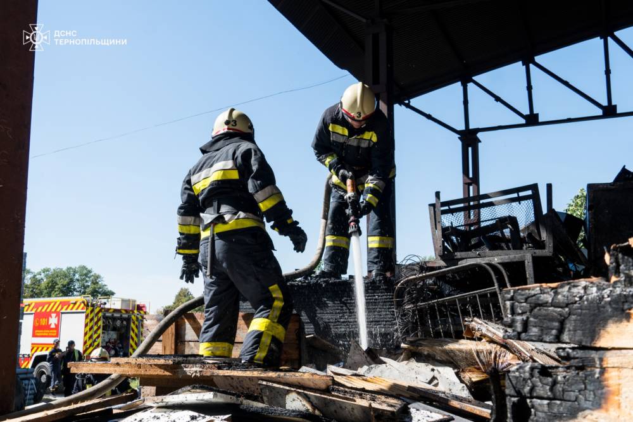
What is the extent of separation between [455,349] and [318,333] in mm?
1793

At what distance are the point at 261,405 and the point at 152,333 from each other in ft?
8.09

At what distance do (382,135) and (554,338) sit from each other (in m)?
4.44

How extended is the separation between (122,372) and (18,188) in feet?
4.07

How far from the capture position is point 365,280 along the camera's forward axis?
5457mm

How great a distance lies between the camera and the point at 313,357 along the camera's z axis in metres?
5.34

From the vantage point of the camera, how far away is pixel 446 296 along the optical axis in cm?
507

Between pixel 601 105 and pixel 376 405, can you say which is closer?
pixel 376 405

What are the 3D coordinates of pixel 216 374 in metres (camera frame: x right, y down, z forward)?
(-0.54, 0.88, 3.14)

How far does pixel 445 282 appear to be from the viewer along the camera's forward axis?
525 centimetres

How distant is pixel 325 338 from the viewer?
553cm

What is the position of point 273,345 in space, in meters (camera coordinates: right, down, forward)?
(-0.30, 0.94, 4.07)

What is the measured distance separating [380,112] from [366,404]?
4.25m

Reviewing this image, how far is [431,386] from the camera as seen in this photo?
3.66 m

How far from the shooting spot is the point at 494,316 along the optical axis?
15.1ft

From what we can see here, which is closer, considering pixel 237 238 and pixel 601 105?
pixel 237 238

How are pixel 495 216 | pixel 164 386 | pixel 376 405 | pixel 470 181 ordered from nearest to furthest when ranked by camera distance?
1. pixel 376 405
2. pixel 164 386
3. pixel 495 216
4. pixel 470 181

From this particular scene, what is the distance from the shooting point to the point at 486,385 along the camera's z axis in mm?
3879

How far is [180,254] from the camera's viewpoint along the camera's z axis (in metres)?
5.12

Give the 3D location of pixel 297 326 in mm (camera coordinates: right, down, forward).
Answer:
(-158, 978, 4906)

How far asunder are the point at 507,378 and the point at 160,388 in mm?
2713

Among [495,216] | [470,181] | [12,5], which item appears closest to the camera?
[12,5]

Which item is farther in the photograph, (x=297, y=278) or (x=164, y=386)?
(x=297, y=278)
